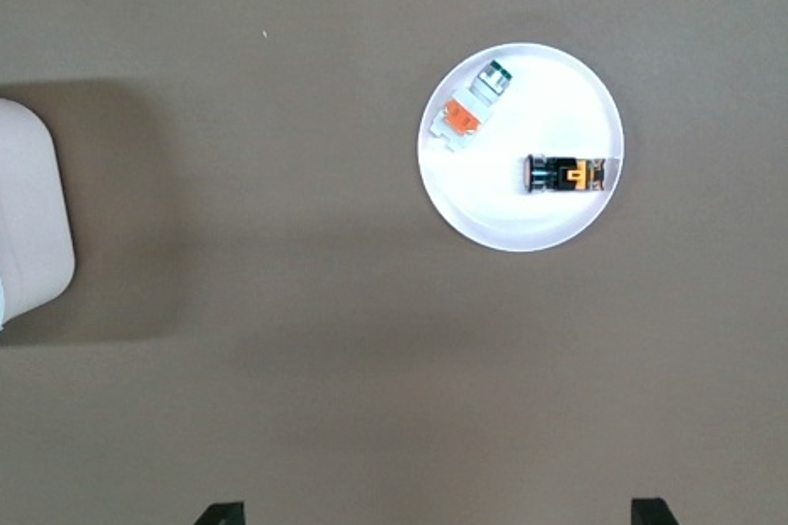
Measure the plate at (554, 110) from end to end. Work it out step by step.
Actual span ≈ 18.4 cm
Endpoints: (520, 44), (520, 250)
Apparent span = 250 - 44 = 206 px
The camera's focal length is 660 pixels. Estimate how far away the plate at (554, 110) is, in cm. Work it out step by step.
Depth = focal length * actual span / apparent span = 660 * 18.4 / 206 = 59.0 cm
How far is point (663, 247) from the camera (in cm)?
61.4
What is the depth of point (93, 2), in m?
0.60
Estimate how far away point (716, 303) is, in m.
0.62
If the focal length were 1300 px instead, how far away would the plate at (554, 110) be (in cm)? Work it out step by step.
Depth = focal length * actual span / apparent span = 1300 * 18.4 / 206 = 116.1 cm
